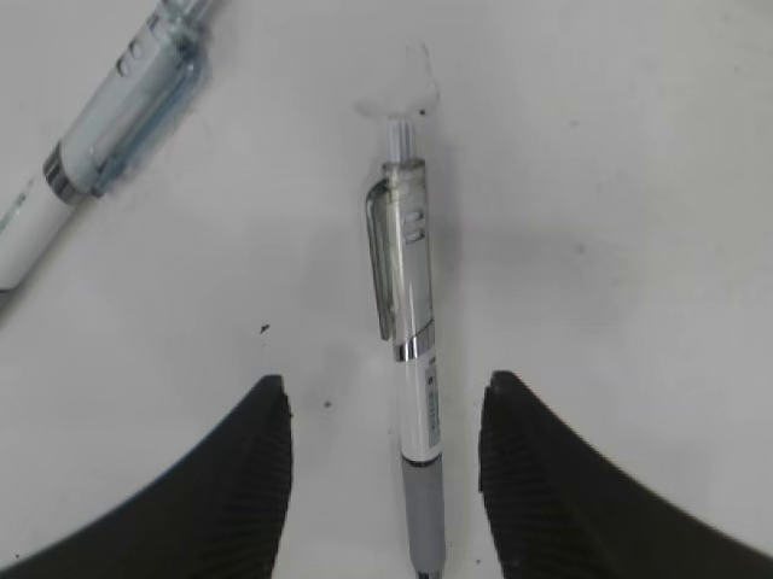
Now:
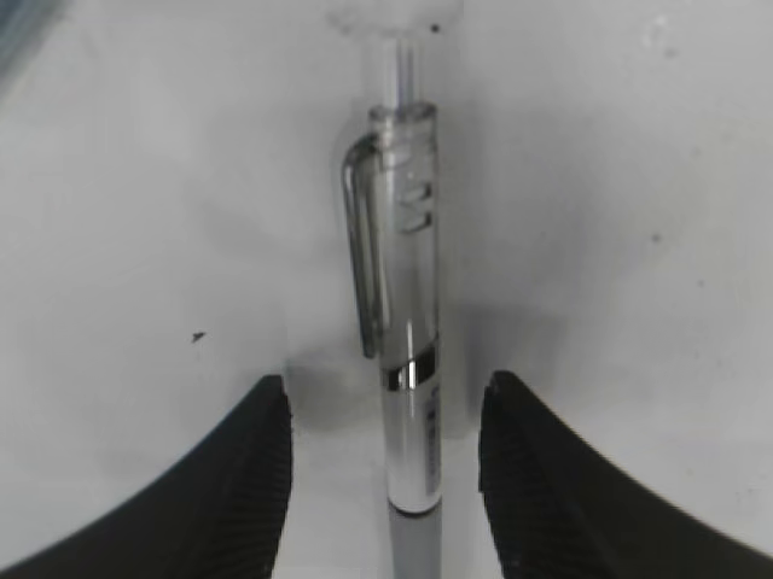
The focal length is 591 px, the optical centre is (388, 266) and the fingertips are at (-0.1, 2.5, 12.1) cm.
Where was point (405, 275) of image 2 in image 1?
[408, 273]
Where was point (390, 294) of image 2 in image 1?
[398, 289]
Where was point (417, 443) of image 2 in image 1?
[420, 402]
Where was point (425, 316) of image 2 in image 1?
[423, 304]
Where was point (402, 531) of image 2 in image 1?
[411, 479]
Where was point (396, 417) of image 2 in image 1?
[404, 383]
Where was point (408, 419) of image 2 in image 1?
[413, 382]
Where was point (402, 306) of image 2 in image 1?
[407, 296]
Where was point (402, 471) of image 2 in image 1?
[409, 427]
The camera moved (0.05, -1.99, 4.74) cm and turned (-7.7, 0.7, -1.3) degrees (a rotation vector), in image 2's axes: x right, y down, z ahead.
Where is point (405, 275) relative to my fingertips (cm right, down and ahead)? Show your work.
Same point in image 1: (408, 273)
Lens distortion: small
Corrected for the turn = (408, 273) rotated by (7.7, -0.7, 1.3) degrees = (402, 194)
Disparity in y = 194 − 275 = -81 px
Pixels from centre = 194 − 266 = -72 px
Depth = (focal length × move down − pixels from centre × move ahead) ÷ disparity = (591 × (-1.99) − (-72) × 4.74) ÷ (-81) = (-1176.09 − (-341.28)) ÷ (-81) = -834.81 ÷ (-81) = 10.3 cm
Right of the camera = (x − centre x) × depth ÷ focal length = (405 − 388) × 10.3 ÷ 591 = 0.3 cm
Down from the camera = (y − centre y) × depth ÷ focal length = (275 − 266) × 10.3 ÷ 591 = 0.2 cm
From the fingertips = (right, down, depth) − fingertips = (0.3, 0.2, 10.3) − (-0.1, 2.5, 12.1) = (0.4, -2.3, -1.8) cm
Would closing now pinch that exact spot? no
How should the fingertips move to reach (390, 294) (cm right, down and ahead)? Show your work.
Same point in image 1: (398, 289)
Lens distortion: small
Corrected for the turn = (398, 289) rotated by (7.7, -0.7, 1.3) degrees = (391, 210)
Disparity in y = 210 − 294 = -84 px
Pixels from centre = 210 − 266 = -56 px
Depth = (focal length × move down − pixels from centre × move ahead) ÷ disparity = (591 × (-1.99) − (-56) × 4.74) ÷ (-84) = (-1176.09 − (-265.44)) ÷ (-84) = -910.65 ÷ (-84) = 10.8 cm
Right of the camera = (x − centre x) × depth ÷ focal length = (390 − 388) × 10.8 ÷ 591 = 0.0 cm
Down from the camera = (y − centre y) × depth ÷ focal length = (294 − 266) × 10.8 ÷ 591 = 0.5 cm
From the fingertips = (right, down, depth) − fingertips = (0.0, 0.5, 10.8) − (-0.1, 2.5, 12.1) = (0.1, -2.0, -1.3) cm
Would closing now pinch that exact spot? no
